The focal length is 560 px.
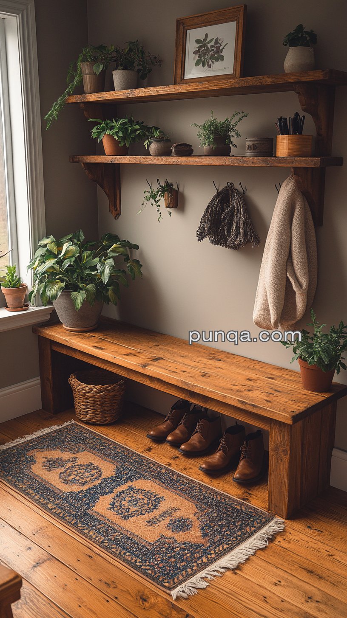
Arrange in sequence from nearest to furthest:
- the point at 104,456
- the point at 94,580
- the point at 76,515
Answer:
the point at 94,580
the point at 76,515
the point at 104,456

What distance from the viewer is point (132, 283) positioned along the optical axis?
3.34 meters

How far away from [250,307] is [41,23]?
1.91m

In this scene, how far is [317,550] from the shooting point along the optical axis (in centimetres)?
213

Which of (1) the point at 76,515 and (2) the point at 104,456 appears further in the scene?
(2) the point at 104,456

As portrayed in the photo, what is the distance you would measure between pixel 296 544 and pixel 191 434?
0.88 meters

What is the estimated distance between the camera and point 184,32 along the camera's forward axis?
264cm

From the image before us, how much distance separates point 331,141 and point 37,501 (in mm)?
1991

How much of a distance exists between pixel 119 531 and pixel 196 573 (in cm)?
39

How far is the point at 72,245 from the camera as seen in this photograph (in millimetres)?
3031

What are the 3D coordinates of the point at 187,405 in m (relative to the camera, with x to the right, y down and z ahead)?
(0.08, 0.53, 3.05)

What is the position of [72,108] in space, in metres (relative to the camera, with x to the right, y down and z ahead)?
(-0.59, -1.17, 3.24)

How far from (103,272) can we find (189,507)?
1261 millimetres

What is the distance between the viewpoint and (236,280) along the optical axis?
9.15 ft

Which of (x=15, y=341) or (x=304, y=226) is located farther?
(x=15, y=341)

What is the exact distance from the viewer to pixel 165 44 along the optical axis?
2836 millimetres

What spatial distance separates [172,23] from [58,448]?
2238 millimetres

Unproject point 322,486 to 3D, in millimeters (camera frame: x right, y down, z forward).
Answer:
(677, 808, 2520)

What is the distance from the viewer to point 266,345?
107 inches

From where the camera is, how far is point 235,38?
243 centimetres

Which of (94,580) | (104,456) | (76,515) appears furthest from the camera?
(104,456)

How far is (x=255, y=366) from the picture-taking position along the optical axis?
268cm

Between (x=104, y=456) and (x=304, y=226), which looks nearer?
(x=304, y=226)
